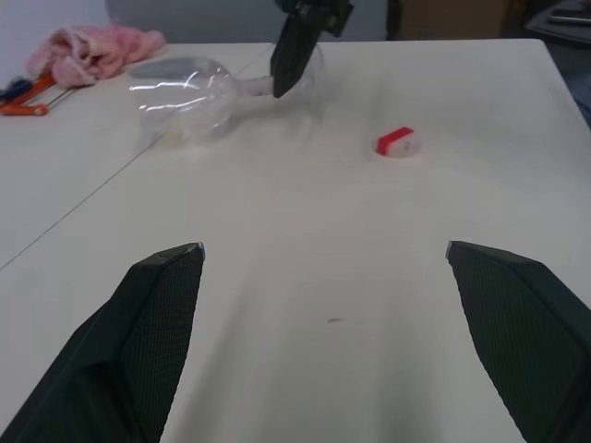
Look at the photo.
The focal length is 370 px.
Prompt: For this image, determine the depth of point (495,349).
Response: I'd say 7.9 centimeters.

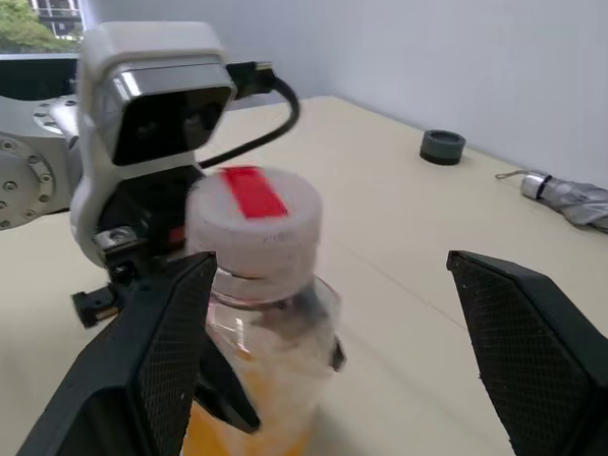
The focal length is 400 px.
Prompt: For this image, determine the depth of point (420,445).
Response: I'd say 24.4 centimeters.

